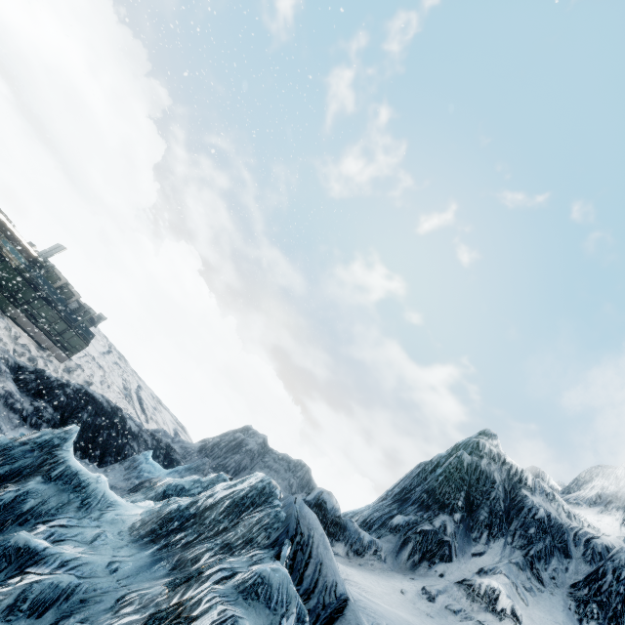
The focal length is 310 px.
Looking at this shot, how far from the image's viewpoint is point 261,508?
5.25m

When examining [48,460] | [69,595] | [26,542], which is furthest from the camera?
[48,460]

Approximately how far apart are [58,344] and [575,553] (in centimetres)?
3939

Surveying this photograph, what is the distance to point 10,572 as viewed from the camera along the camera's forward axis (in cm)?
358

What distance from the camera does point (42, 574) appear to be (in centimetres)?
359

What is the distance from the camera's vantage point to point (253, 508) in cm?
526

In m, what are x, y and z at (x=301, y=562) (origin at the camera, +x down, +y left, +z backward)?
(3.70, 0.17, -4.62)

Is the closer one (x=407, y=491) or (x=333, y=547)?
(x=333, y=547)

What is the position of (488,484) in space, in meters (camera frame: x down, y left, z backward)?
(10.51, -10.75, -19.06)

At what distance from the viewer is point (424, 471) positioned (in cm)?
2120

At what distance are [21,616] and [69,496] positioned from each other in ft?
6.35

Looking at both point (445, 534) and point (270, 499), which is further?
point (445, 534)

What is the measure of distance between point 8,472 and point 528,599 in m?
18.7

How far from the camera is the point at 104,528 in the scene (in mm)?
4703

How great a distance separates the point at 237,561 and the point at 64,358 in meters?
32.4

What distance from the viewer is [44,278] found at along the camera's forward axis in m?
26.0

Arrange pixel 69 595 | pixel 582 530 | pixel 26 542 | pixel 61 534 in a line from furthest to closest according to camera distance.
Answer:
1. pixel 582 530
2. pixel 61 534
3. pixel 26 542
4. pixel 69 595

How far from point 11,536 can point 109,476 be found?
43.4 ft

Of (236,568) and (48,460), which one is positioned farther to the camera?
(48,460)

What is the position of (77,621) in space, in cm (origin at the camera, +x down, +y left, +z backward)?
(330, 251, -334)

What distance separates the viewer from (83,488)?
5.05m

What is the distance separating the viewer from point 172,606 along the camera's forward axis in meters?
3.54

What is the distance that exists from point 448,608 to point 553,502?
12.7 meters
